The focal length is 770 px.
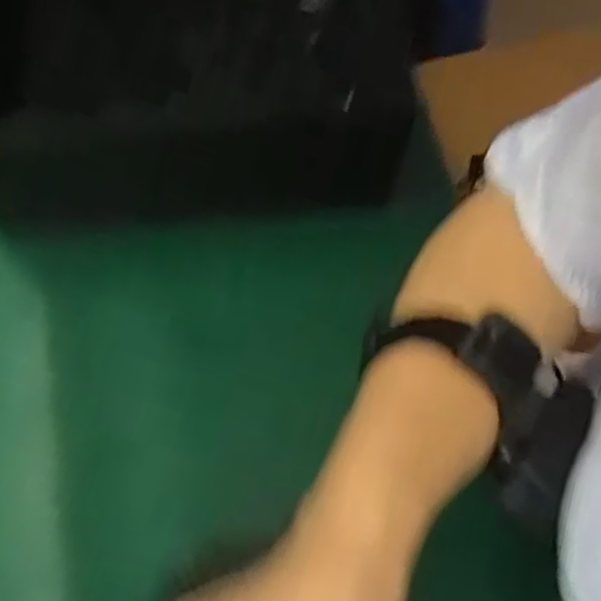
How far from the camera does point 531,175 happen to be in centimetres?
30.8

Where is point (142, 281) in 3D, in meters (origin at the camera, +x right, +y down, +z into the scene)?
(-0.093, -0.011, 0.453)

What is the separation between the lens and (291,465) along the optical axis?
0.455m

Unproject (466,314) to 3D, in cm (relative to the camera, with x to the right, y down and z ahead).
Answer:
(7.9, 0.7, 36.6)

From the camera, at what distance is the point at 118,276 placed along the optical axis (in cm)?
45.0

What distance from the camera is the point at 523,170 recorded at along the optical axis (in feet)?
1.027

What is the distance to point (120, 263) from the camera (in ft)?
1.474

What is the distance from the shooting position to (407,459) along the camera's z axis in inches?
10.40

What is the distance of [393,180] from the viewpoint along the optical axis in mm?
494

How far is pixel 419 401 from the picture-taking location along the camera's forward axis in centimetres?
28.0

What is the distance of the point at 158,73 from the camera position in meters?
0.503

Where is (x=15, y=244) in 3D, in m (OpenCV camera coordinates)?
(-0.159, -0.031, 0.429)
